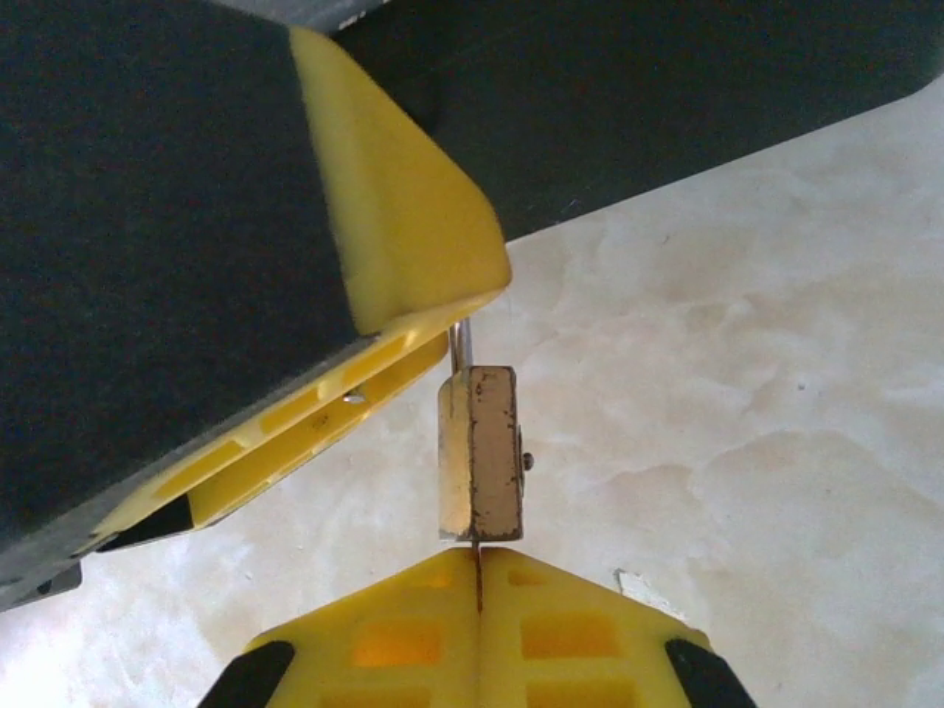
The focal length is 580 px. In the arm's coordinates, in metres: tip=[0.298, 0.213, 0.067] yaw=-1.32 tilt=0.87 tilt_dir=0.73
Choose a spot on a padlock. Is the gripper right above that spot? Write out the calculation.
Padlock: at (480, 455)
Going straight down, the gripper lands at: (585, 565)
Gap right in the picture ≈ 0.007 m (measured parallel to the ground, though from here the point appears left of the landing spot)
Gap up in the picture ≈ 0.018 m
Picture right, in the arm's axes = (cos(yaw), sin(yaw)) = (cos(-1.32), sin(-1.32)) = (0.248, -0.969)
Picture up, in the arm's axes = (-sin(yaw), cos(yaw)) = (0.969, 0.248)
Move = gap right × picture right + gap up × picture up = 0.007 × (0.248, -0.969) + 0.018 × (0.969, 0.248) = (0.019, -0.002) m
New position = tip + move = (0.298, 0.213) + (0.019, -0.002) = (0.317, 0.211) m
Distance to move = √(0.019² + (-0.002)²) = 0.019 m
Lined up (within 0.02 m)? 0.019 < 0.02, so yes
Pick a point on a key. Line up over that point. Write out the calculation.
Key: at (478, 556)
Going straight down, the gripper lands at: (585, 565)
Gap right in the picture ≈ 0.005 m (measured parallel to the ground, though from here the point appears left of the landing spot)
Gap up in the picture ≈ 0.003 m
Picture right, in the arm's axes = (cos(yaw), sin(yaw)) = (cos(-1.32), sin(-1.32)) = (0.248, -0.969)
Picture up, in the arm's axes = (-sin(yaw), cos(yaw)) = (0.969, 0.248)
Move = gap right × picture right + gap up × picture up = 0.005 × (0.248, -0.969) + 0.003 × (0.969, 0.248) = (0.004, -0.004) m
New position = tip + move = (0.298, 0.213) + (0.004, -0.004) = (0.302, 0.209) m
Distance to move = √(0.004² + (-0.004)²) = 0.006 m
Lined up before moving (within 0.02 m)? 0.006 < 0.02, so yes
